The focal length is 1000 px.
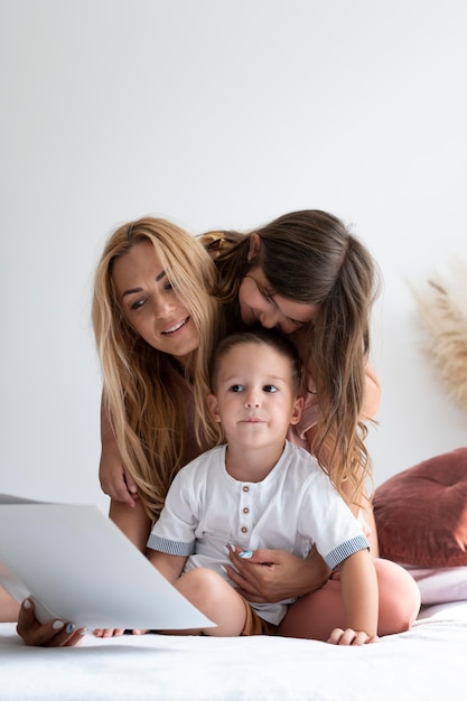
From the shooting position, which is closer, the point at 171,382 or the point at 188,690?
the point at 188,690

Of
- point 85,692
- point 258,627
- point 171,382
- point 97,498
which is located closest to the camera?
point 85,692

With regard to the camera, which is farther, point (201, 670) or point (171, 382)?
point (171, 382)

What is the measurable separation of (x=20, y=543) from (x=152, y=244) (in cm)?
82

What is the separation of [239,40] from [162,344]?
1.61m

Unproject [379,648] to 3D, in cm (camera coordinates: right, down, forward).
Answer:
(19, 39, 129)

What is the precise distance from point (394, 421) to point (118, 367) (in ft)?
4.53

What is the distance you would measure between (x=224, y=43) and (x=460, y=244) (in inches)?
38.7

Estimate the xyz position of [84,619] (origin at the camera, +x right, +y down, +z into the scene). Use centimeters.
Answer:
(-19, 35, 130)

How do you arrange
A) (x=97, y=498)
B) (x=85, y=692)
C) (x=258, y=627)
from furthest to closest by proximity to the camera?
1. (x=97, y=498)
2. (x=258, y=627)
3. (x=85, y=692)

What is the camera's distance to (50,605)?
1.29 meters

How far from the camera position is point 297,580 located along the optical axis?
164 cm

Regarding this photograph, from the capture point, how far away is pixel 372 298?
6.03 ft

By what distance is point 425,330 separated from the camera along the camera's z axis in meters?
3.11

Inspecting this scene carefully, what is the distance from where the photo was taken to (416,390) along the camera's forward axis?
3.10m

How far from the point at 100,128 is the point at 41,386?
819 millimetres

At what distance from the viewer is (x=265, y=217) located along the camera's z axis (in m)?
3.11

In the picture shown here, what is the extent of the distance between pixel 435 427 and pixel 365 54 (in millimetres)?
1197

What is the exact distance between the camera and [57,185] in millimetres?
3070

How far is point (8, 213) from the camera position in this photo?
3051mm

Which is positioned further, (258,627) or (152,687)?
(258,627)

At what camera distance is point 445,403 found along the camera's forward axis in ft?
10.2

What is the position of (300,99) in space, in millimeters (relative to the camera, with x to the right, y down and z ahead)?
(212, -793, 3146)
